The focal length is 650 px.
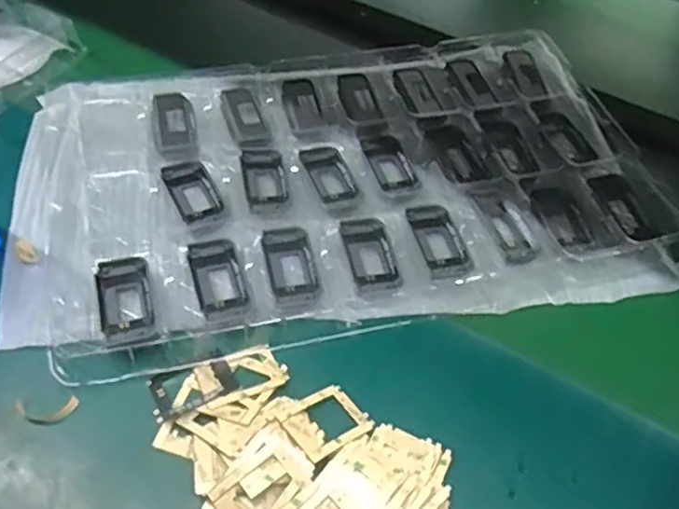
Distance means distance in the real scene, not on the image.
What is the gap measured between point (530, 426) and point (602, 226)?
204 millimetres

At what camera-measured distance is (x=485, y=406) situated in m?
0.43

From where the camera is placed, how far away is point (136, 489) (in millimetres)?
390

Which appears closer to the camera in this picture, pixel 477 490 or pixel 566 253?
pixel 477 490

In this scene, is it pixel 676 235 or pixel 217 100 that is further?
pixel 217 100

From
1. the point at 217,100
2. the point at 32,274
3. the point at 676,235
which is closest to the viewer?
the point at 32,274

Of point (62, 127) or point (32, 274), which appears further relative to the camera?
point (62, 127)

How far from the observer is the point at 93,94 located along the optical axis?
600 mm

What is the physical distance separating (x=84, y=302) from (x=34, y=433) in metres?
0.09

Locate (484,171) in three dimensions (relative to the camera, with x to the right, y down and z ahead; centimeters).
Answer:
(12.9, -7.4, 57.5)

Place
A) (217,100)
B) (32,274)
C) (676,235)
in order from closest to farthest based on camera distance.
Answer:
(32,274)
(676,235)
(217,100)

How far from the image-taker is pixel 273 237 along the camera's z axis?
50.7 centimetres

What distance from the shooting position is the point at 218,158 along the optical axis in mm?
558

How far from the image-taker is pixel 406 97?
625 millimetres

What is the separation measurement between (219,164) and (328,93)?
142 millimetres

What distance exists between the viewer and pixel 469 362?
1.475 feet

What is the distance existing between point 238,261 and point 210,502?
0.575 feet

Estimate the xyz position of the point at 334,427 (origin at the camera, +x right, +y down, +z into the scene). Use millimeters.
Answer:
(-3, 110, 409)

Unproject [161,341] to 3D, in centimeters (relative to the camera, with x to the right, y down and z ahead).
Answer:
(-12.1, 5.9, 43.7)

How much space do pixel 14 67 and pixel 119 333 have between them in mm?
321

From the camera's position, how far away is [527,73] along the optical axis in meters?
0.67

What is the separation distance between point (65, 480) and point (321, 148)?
33.4cm

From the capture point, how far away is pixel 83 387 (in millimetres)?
422
